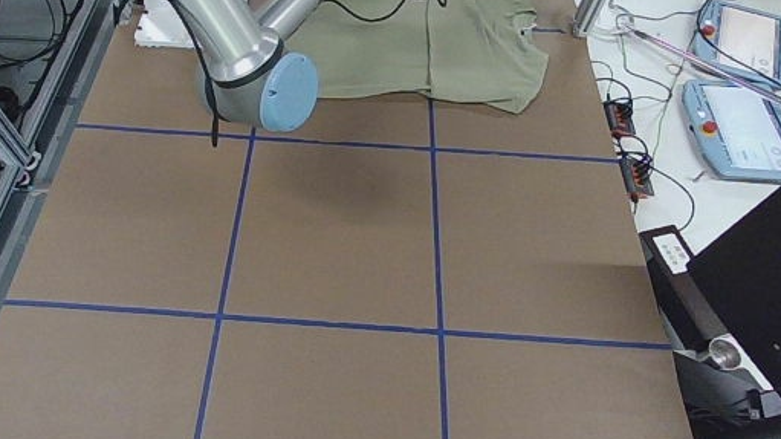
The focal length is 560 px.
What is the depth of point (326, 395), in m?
0.947
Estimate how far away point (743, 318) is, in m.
0.923
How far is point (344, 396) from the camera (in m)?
0.946
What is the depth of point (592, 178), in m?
1.193
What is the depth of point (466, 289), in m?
1.054
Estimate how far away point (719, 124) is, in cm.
136.0
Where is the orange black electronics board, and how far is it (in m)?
(619, 117), 1.374 m
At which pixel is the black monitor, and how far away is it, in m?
(761, 279), 0.865 m
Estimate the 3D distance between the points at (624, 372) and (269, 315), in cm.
62.1
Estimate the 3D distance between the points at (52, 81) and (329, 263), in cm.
175.2
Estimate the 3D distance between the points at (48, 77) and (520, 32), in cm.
185.9
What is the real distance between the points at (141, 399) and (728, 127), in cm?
142.0
